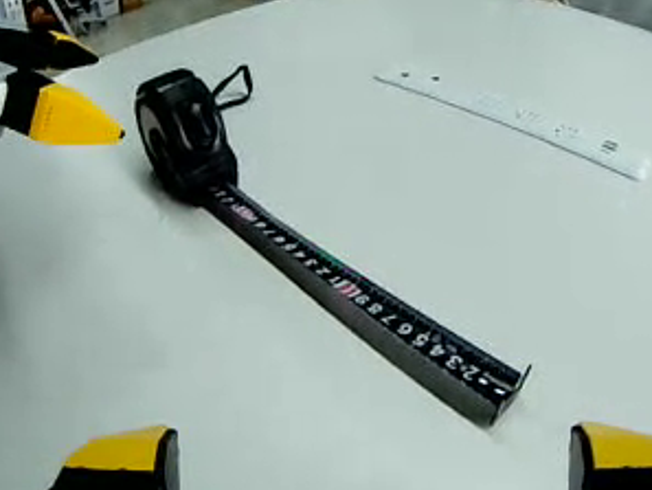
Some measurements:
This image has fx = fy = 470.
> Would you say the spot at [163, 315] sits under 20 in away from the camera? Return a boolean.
true
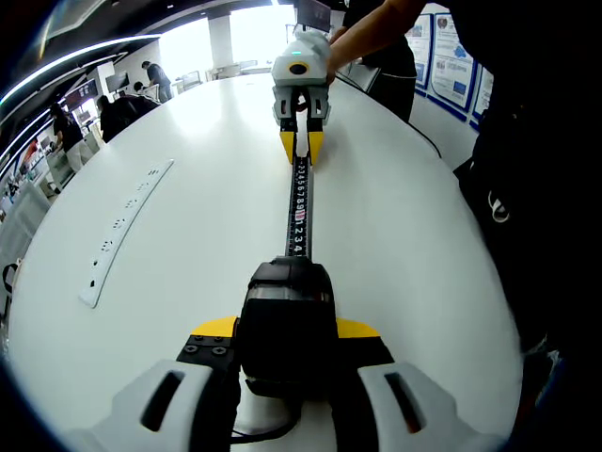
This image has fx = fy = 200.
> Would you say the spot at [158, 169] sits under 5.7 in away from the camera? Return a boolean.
false
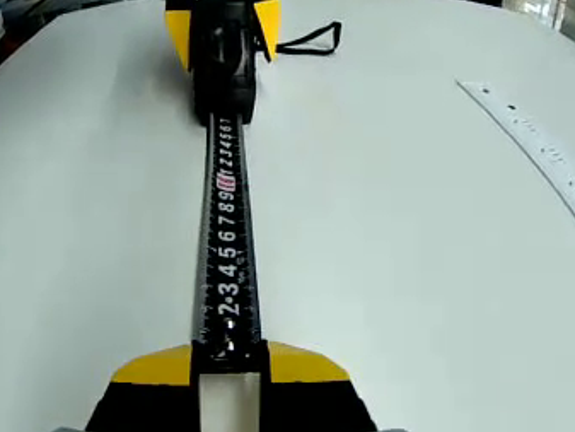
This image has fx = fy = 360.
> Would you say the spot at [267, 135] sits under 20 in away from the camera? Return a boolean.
true
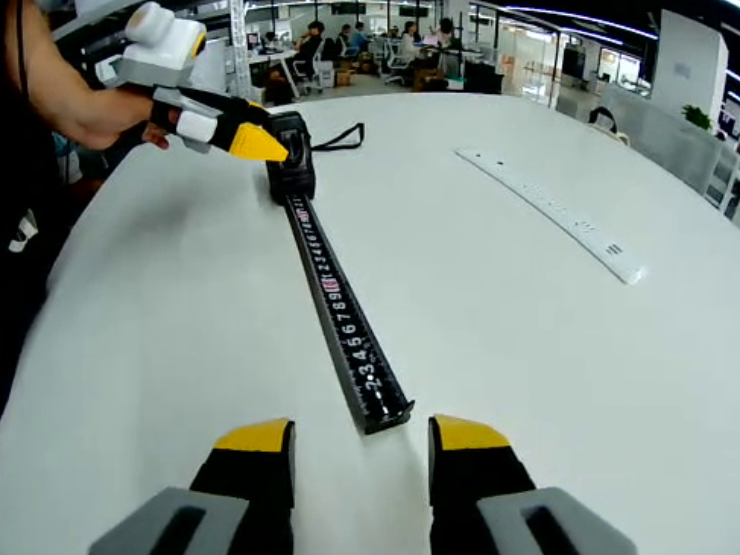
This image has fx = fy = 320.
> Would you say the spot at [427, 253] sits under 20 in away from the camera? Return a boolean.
true
